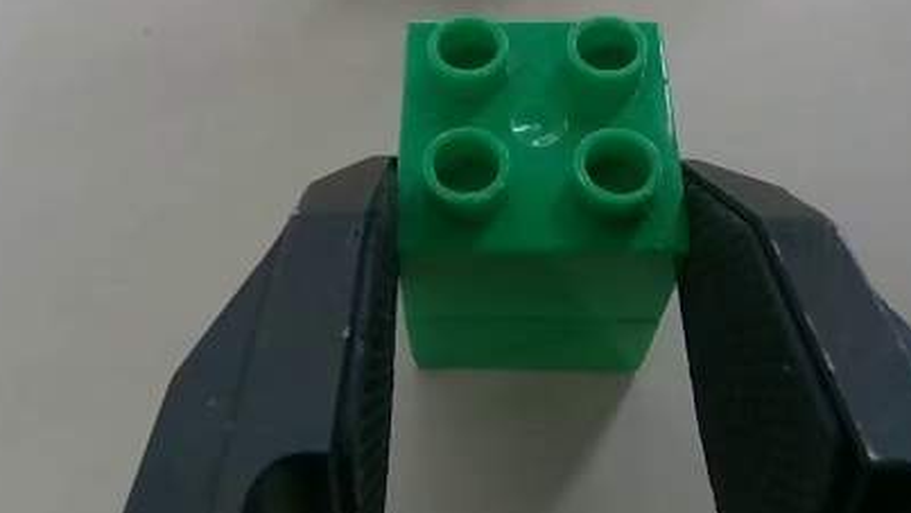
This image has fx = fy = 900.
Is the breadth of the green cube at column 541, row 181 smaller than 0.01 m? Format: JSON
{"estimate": false}
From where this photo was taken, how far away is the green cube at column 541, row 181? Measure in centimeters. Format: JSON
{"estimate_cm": 8.9}
